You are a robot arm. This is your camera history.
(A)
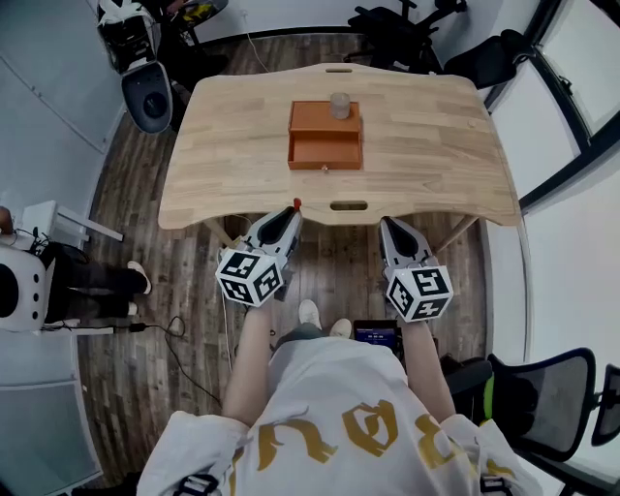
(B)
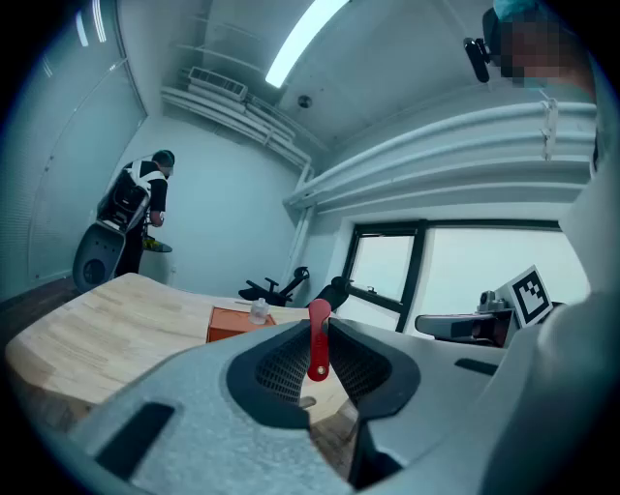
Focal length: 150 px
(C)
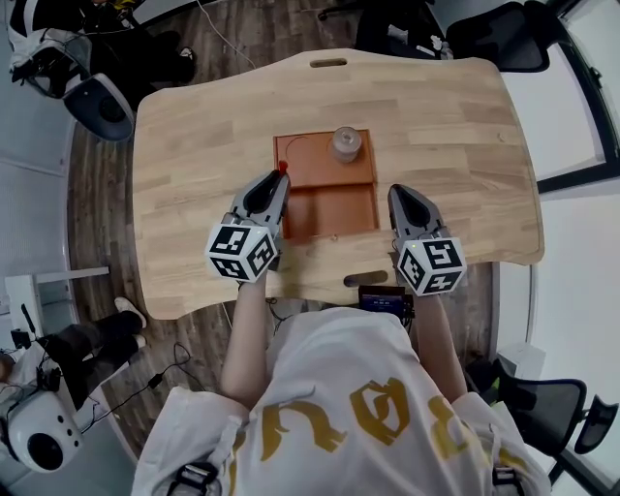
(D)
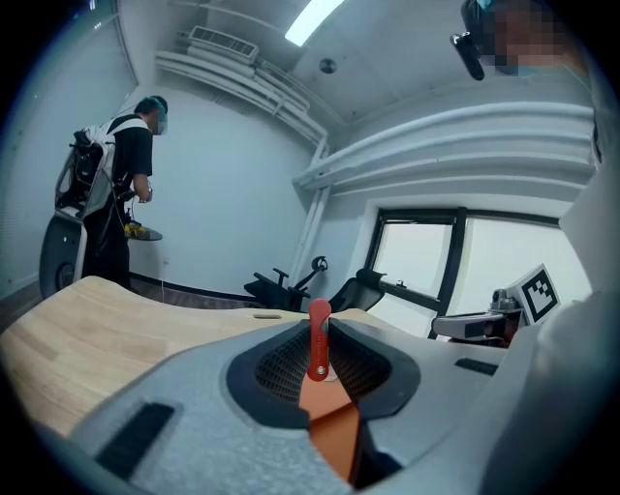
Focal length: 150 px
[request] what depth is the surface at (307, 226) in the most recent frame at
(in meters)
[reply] I'd estimate 2.0 m.
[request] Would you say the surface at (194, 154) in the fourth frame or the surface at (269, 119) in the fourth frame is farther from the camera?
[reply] The surface at (269, 119) in the fourth frame is more distant.
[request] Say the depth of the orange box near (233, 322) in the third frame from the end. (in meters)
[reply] That's 0.4 m.
